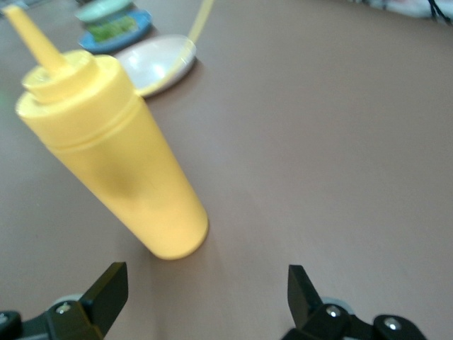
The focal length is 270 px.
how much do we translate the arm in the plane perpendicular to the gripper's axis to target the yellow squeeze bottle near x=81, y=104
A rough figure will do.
2 inches left; 4 inches up
